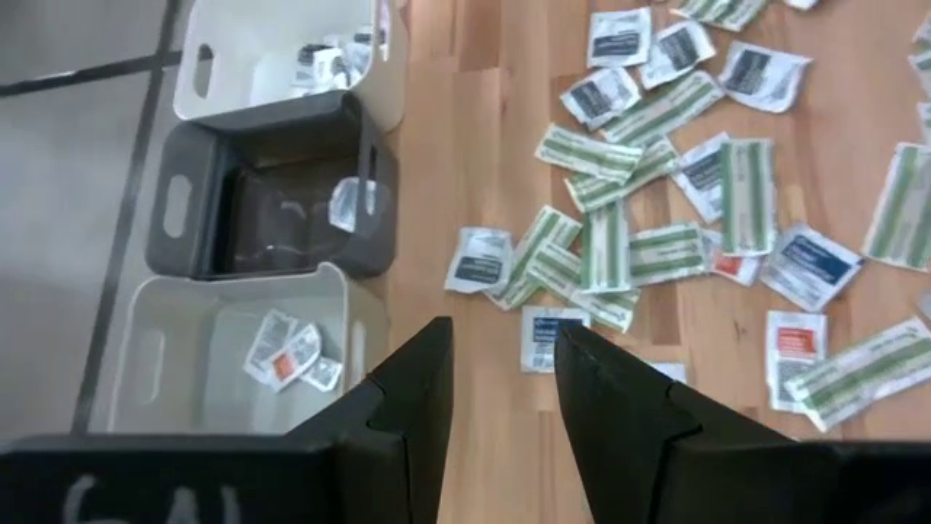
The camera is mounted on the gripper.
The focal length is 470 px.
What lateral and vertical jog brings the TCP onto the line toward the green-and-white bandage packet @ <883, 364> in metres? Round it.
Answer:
0.25 m to the right; 0.10 m down.
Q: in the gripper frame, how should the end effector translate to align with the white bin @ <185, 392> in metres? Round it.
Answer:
0.26 m to the left; 0.18 m down.
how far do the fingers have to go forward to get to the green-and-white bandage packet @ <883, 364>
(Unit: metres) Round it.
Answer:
About 0.15 m.
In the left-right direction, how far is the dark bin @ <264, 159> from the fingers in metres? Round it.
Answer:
0.21 m to the left.
